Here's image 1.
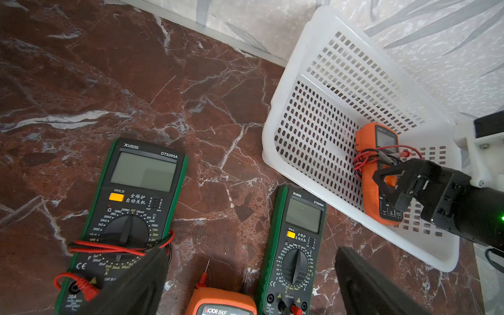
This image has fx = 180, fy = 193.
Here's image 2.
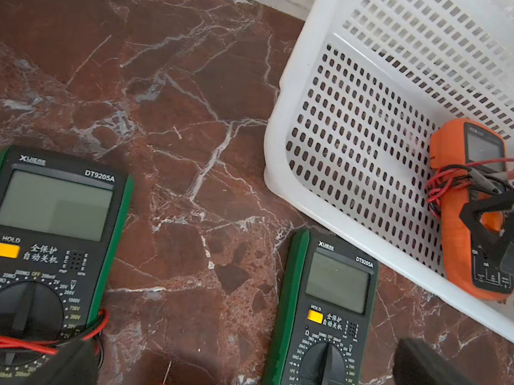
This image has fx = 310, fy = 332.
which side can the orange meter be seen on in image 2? right
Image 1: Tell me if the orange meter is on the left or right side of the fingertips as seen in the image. right
